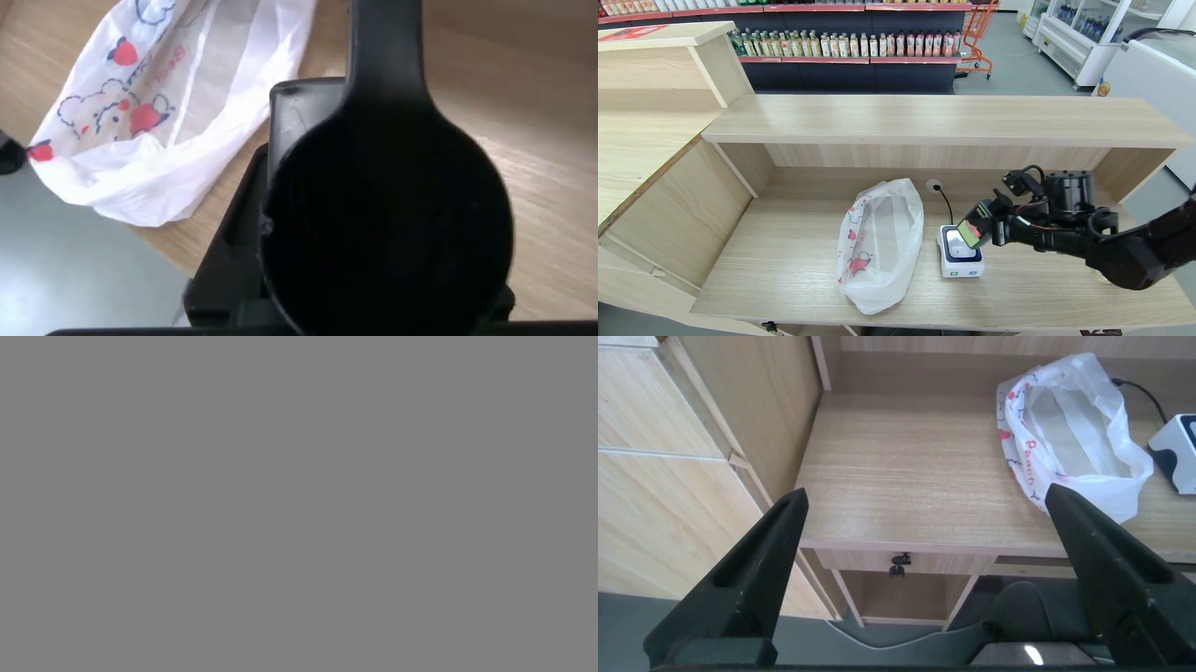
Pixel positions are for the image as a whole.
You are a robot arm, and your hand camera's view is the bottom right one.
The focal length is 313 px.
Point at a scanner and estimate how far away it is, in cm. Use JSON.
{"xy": [1181, 447], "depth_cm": 46.2}
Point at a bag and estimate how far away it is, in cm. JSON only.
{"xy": [1065, 430], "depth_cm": 54.3}
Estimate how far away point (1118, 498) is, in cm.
38.3
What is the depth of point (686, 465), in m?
0.380
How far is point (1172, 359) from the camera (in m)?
0.671
